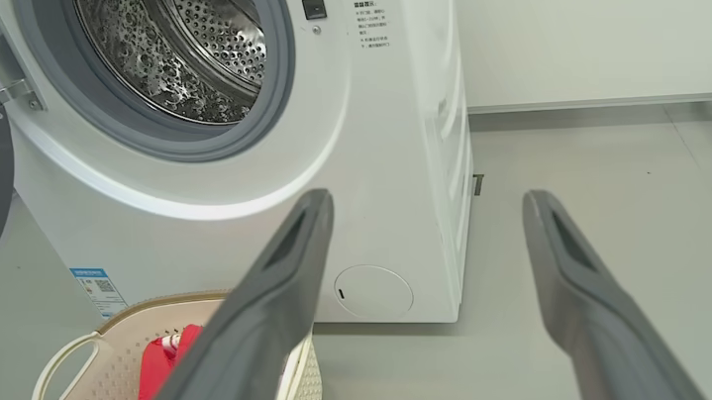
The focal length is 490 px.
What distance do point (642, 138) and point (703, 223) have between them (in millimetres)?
317

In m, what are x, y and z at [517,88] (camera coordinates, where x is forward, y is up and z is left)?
(1.088, 0.257, -0.370)

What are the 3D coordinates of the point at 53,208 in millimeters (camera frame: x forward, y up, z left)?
(719, -10, 420)

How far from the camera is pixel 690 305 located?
0.628 metres

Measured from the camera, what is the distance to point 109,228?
717 millimetres

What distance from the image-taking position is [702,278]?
2.159 feet

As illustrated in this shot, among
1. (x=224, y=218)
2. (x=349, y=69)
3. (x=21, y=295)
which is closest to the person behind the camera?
(x=349, y=69)

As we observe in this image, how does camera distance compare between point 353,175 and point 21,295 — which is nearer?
point 353,175

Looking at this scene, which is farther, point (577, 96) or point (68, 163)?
point (577, 96)

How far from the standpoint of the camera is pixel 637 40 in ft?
3.124

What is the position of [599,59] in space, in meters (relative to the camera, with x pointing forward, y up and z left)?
(0.999, 0.304, -0.528)

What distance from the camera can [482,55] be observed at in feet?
3.485

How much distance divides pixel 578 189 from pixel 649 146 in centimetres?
22.9

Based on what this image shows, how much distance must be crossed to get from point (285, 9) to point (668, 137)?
0.911 m

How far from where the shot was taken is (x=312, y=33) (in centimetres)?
48.8

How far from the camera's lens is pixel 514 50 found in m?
1.034

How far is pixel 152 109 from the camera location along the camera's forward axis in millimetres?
626

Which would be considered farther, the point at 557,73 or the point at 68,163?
the point at 557,73

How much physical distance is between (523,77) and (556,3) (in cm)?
17.8

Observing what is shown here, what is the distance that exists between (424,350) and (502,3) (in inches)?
28.49

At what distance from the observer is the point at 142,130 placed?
62.3 cm

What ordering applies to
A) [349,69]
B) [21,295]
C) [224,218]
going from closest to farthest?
[349,69], [224,218], [21,295]

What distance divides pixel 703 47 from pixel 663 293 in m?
0.601
